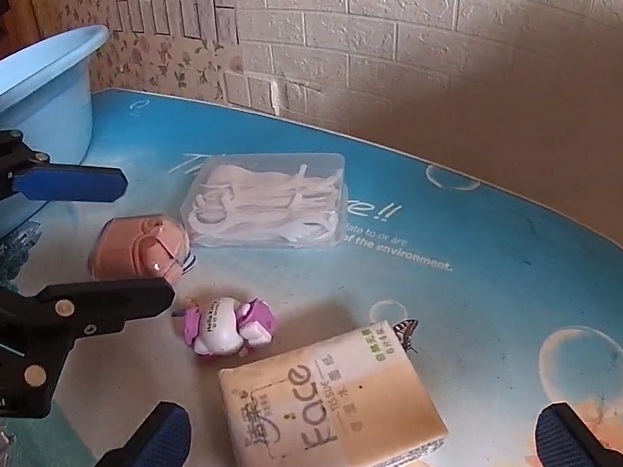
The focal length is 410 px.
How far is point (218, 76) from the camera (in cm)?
89.4
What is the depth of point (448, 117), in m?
0.647
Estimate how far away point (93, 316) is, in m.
0.119
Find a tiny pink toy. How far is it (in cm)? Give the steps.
Position in the image: (228, 327)
Edges: (216, 299), (234, 354)
Apparent span = sqrt((234 - 216)**2 + (354 - 299)**2) = 58 px
Physical span ~ 2.2 cm
Depth = focal length * physical span / apparent span = 410 * 2.2 / 58 = 15.6 cm
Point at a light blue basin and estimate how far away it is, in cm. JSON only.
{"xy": [34, 91], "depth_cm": 15.6}
